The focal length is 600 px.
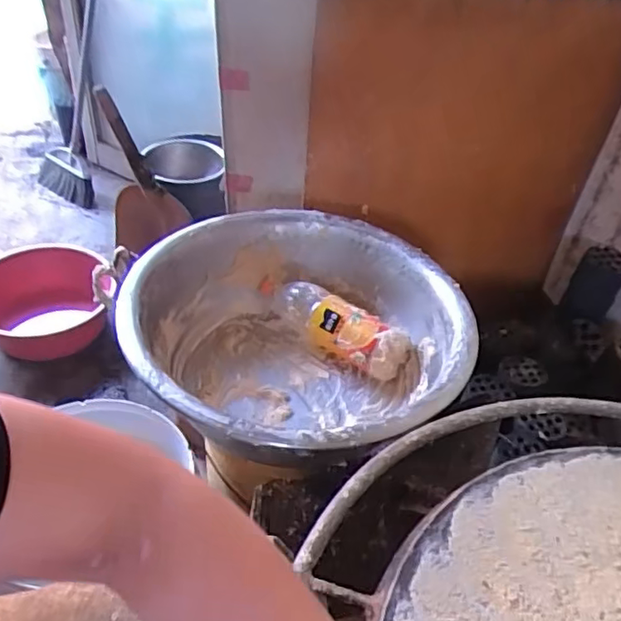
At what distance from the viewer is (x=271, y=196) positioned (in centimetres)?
125.4

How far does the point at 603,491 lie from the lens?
638 mm

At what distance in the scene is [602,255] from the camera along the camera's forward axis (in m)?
1.218

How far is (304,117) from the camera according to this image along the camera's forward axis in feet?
3.618

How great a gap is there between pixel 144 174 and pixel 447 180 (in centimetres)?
63.5

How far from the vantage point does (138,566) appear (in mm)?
328

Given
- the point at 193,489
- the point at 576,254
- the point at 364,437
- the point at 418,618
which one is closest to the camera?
the point at 193,489

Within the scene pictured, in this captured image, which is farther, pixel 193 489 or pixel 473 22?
pixel 473 22

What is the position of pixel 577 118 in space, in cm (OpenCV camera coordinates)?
(54.6, -39.3, 121.8)

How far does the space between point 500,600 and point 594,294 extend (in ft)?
3.082

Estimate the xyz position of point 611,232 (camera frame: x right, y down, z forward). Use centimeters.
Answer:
(64.3, -16.8, 127.3)

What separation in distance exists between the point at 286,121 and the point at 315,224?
0.776 ft

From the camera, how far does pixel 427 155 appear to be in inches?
48.84

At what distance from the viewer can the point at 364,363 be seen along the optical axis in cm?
96.3

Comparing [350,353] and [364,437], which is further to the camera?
[350,353]

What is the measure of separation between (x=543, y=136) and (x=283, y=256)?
634mm

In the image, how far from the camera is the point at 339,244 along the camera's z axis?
1.041m

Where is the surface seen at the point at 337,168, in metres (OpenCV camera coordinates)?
(0.057, -0.299, 1.257)

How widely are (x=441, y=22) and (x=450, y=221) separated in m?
0.438

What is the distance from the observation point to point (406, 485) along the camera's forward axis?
2.890ft

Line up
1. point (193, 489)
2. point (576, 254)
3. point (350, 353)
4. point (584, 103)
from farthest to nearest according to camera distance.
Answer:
point (576, 254) → point (584, 103) → point (350, 353) → point (193, 489)

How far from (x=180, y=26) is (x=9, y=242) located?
78.1 centimetres

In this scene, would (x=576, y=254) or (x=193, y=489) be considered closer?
(x=193, y=489)
